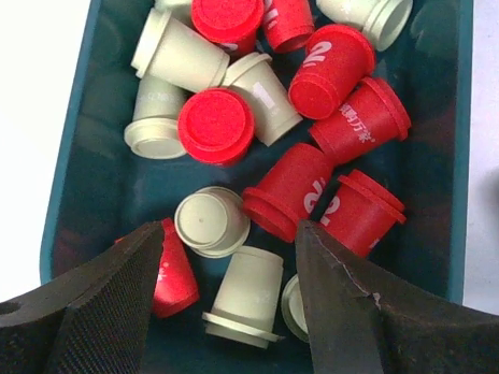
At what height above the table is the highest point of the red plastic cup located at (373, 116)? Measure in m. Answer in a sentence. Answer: It reaches 0.036m.
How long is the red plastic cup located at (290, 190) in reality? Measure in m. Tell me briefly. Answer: Around 0.047m long.
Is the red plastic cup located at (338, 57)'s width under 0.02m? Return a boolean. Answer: False
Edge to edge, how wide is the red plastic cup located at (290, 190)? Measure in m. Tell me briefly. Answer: About 0.027m across.
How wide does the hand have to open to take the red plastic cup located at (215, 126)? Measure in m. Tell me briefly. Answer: Around 0.036m across.
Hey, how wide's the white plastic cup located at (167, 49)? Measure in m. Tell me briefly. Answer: Best guess: 0.028m.
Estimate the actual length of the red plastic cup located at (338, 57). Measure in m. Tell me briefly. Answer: around 0.048m
